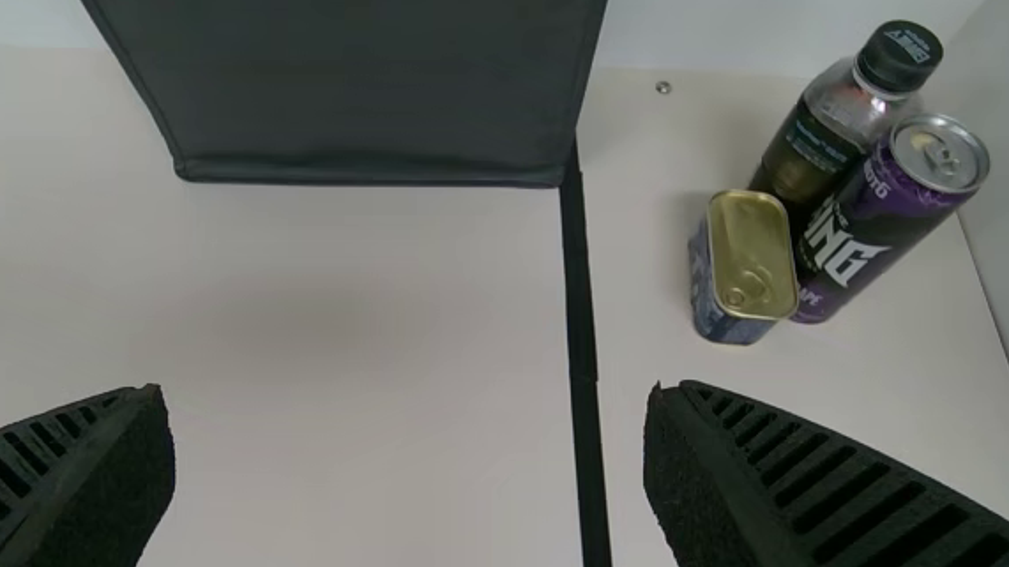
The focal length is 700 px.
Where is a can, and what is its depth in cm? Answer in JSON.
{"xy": [923, 172], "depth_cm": 36.7}
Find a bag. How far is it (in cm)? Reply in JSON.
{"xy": [322, 59], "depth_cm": 41.5}
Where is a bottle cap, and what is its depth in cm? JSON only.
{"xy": [903, 53], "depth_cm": 38.4}
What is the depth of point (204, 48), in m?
0.408
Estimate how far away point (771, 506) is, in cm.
8.2
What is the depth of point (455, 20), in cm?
39.2
